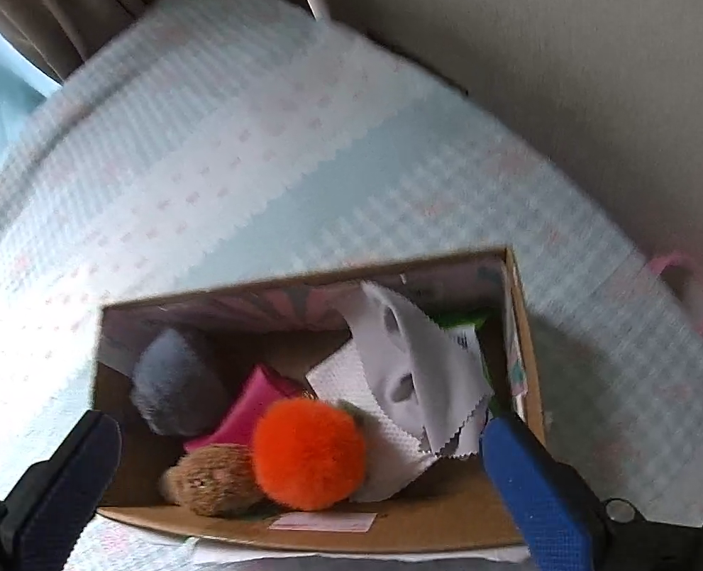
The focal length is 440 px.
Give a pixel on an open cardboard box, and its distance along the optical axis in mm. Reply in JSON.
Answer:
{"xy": [439, 530], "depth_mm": 212}

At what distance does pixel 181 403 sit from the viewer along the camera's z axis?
284mm

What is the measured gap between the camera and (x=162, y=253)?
43.6 cm

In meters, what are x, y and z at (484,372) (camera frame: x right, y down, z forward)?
(0.087, 0.055, 0.271)

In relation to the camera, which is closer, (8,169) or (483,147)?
(483,147)

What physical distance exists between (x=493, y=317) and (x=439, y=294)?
5.1 cm

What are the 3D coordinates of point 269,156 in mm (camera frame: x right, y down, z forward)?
(-84, -137, 441)

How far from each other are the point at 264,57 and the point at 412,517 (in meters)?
0.530

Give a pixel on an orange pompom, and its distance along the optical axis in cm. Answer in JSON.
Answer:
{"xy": [309, 453], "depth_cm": 23.2}

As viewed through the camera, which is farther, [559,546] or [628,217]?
[628,217]

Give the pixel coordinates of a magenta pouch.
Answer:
[251,406]

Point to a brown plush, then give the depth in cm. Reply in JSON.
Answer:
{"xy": [219, 480], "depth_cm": 24.7}

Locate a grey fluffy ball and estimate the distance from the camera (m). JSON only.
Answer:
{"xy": [176, 384], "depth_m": 0.284}

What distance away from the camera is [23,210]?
543 mm

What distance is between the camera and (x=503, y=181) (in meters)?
0.368

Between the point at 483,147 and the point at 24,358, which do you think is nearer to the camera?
the point at 483,147

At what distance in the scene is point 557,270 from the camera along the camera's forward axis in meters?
0.331

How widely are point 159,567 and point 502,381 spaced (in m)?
0.345

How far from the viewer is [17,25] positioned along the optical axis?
48.6cm

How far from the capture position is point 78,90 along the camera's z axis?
549mm

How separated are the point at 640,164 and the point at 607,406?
0.268 meters

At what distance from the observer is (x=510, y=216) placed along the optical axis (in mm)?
356
